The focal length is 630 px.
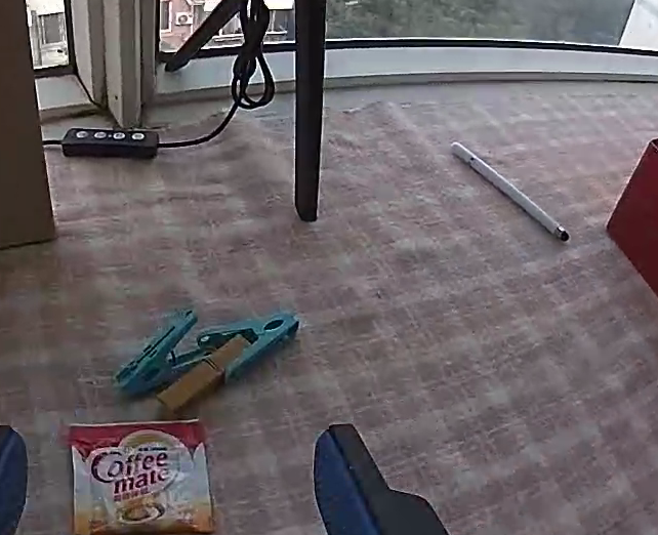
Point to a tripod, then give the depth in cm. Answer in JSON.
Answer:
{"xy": [305, 130], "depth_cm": 39.5}

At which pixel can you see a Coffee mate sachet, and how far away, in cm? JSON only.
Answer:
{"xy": [142, 480], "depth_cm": 26.6}

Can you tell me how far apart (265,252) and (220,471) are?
0.15 metres

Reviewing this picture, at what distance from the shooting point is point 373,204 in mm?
443

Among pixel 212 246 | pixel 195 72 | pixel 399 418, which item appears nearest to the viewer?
pixel 399 418

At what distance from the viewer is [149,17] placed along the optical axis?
1.375 feet

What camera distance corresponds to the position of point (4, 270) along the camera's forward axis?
13.21 inches

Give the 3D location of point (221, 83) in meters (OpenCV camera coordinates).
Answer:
(-0.083, -0.150, 0.491)

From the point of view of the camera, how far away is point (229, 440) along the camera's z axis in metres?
0.29

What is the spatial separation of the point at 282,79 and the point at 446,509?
1.205ft

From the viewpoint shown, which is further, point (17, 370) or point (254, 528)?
point (17, 370)

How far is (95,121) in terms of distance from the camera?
44.5 centimetres

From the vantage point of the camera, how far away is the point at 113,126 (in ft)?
1.47

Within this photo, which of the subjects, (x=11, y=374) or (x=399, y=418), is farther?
(x=399, y=418)

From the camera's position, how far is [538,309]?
40.5cm

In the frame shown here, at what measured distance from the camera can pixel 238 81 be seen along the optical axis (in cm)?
39.9

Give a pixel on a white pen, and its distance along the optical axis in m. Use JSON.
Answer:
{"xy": [508, 189], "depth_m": 0.482}

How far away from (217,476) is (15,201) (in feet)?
0.65

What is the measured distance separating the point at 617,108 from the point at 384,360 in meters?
0.50

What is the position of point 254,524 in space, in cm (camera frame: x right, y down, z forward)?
(-3.0, 11.6, 26.9)
